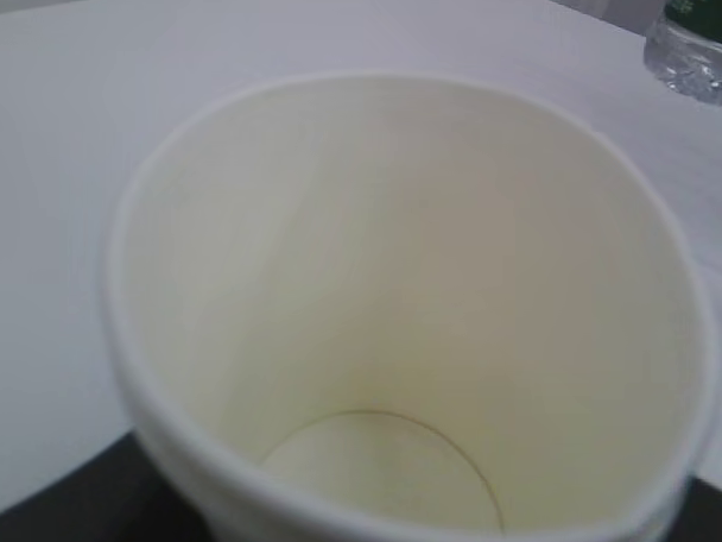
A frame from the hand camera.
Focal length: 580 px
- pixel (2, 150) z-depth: 28.2 centimeters
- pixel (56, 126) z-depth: 30.4 centimeters
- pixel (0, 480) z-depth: 17.1 centimeters
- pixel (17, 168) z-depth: 27.5 centimeters
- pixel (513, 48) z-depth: 51.6 centimeters
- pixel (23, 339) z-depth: 20.7 centimeters
